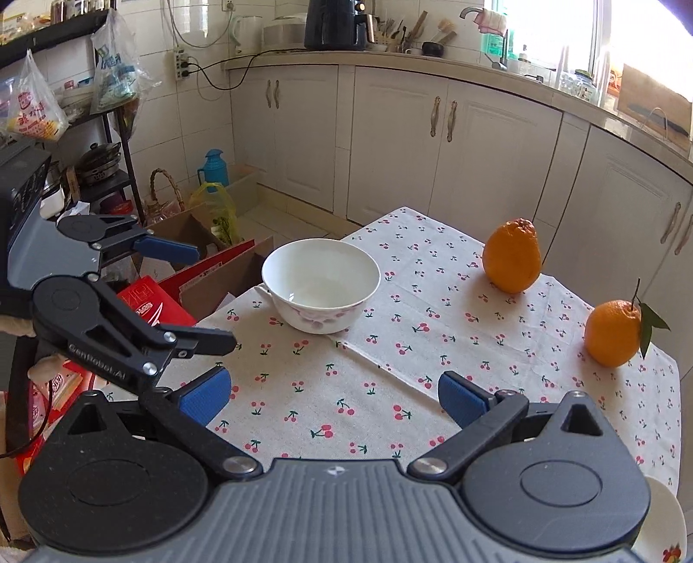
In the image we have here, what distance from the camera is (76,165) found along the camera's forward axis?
94.8cm

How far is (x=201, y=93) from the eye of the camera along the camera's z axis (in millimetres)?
1331

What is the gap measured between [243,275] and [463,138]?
0.79m

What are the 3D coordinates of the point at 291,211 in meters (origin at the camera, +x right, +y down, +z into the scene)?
(-0.231, -0.450, 1.635)

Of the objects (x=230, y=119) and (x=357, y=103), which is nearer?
(x=357, y=103)

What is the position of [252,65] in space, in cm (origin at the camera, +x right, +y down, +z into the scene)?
(-40.1, -111.7, 122.6)

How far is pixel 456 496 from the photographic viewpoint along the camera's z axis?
0.146 feet

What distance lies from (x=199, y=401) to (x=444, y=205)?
3.674 ft

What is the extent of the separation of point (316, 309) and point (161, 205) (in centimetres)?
110.4

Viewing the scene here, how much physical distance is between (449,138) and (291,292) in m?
0.88

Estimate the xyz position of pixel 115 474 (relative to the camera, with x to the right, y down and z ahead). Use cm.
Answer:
(-4.2, 3.4, 4.4)

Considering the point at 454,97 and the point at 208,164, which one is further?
the point at 208,164

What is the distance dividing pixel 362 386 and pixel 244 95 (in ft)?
5.50

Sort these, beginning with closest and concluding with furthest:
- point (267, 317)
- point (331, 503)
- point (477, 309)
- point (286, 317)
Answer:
point (331, 503) < point (286, 317) < point (267, 317) < point (477, 309)

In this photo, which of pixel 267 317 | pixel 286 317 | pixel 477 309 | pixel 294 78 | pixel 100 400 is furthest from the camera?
pixel 294 78

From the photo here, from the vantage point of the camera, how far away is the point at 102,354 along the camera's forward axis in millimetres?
120

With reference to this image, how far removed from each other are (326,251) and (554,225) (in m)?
0.86

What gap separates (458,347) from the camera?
31.1 centimetres

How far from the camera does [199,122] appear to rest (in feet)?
4.66

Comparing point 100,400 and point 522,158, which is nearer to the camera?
point 100,400

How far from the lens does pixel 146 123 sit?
1.21 meters

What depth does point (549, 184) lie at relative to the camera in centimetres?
76.9

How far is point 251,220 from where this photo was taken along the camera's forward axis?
5.284ft
